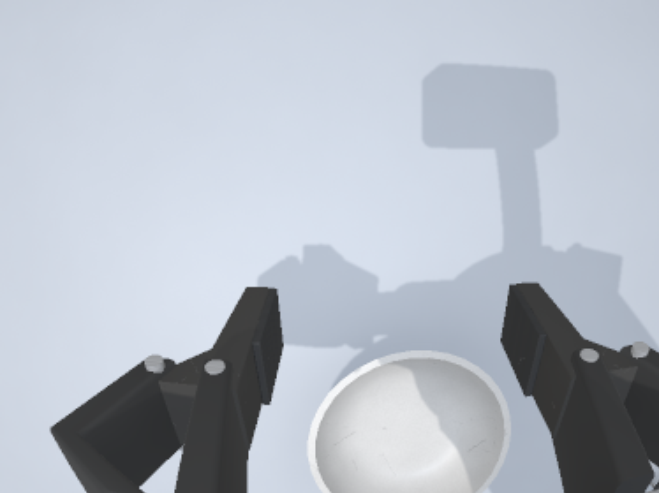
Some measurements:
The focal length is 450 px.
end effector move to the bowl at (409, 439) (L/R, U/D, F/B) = 0 in right, 3 in down, 1 in forward
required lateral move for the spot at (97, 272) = Left
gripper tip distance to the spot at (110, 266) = 5 in
